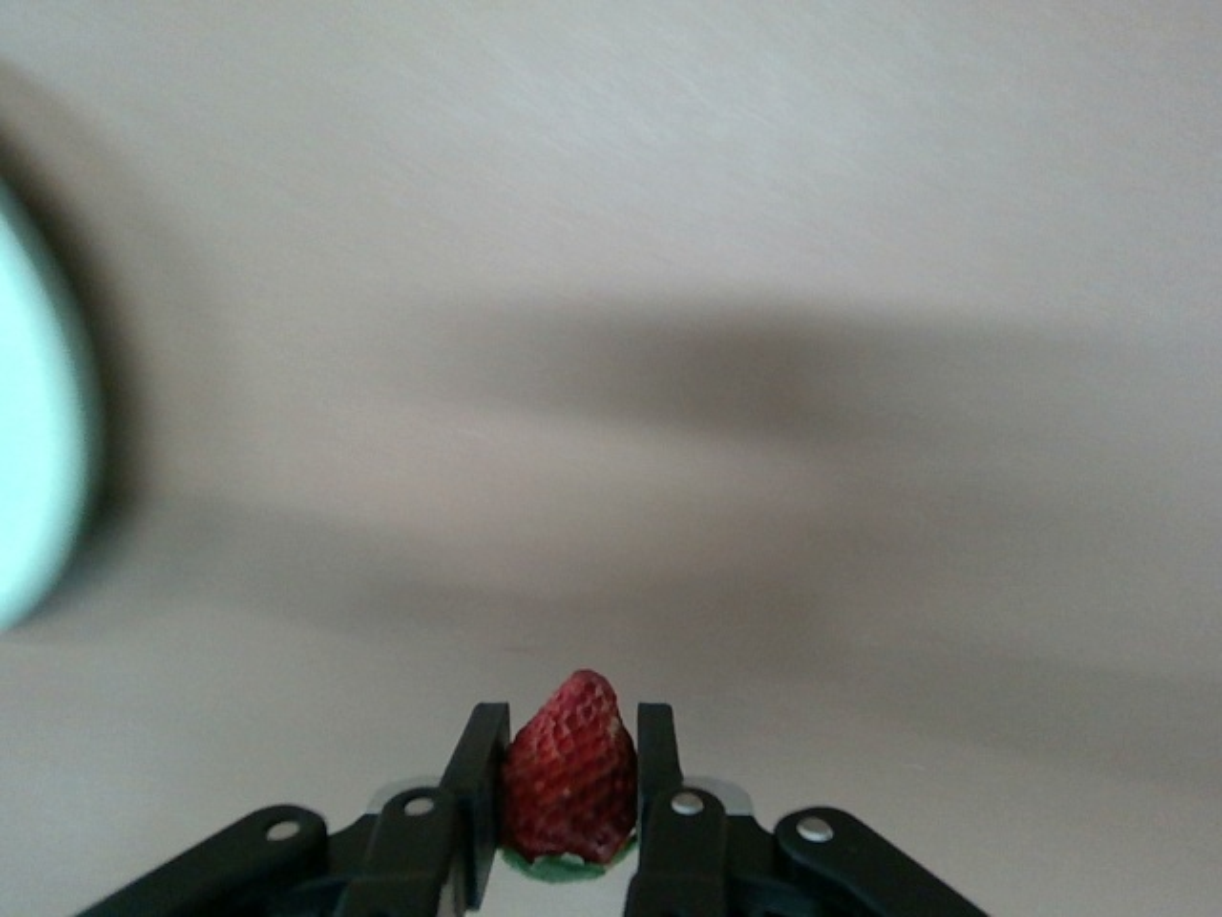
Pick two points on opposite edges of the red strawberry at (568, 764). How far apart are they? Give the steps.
Real size ≈ 3.6 cm
Opposite edges: (568, 677), (568, 879)
Size in pixels = 879 − 677 = 202 px
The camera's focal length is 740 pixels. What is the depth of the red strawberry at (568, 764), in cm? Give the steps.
Distance = focal length × real size ÷ size in pixels = 740 × 3.6 ÷ 202 = 13.2 cm
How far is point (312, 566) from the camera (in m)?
0.240
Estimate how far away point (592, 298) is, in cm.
20.0
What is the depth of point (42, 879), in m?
0.308
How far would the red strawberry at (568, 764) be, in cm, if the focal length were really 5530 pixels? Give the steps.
Distance = focal length × real size ÷ size in pixels = 5530 × 3.6 ÷ 202 = 98.6 cm
